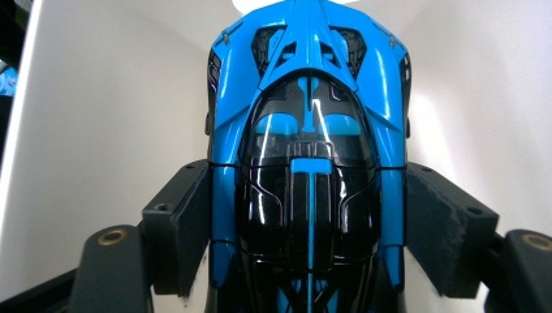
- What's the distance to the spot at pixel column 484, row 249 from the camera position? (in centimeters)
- 6.5cm
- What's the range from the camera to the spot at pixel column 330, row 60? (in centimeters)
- 8.7cm
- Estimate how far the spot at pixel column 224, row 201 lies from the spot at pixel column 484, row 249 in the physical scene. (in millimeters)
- 66mm
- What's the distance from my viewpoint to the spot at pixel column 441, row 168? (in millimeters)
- 191mm
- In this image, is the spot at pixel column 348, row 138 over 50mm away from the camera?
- yes
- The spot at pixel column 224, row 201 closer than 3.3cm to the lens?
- no
